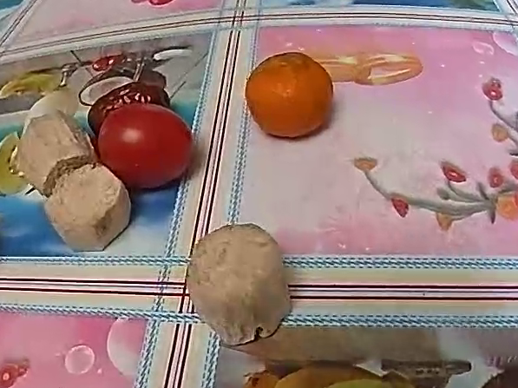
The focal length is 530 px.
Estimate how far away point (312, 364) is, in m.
0.143
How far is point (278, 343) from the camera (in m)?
0.149
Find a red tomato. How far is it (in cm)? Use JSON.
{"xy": [145, 140], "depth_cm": 17.3}
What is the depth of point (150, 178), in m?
0.178
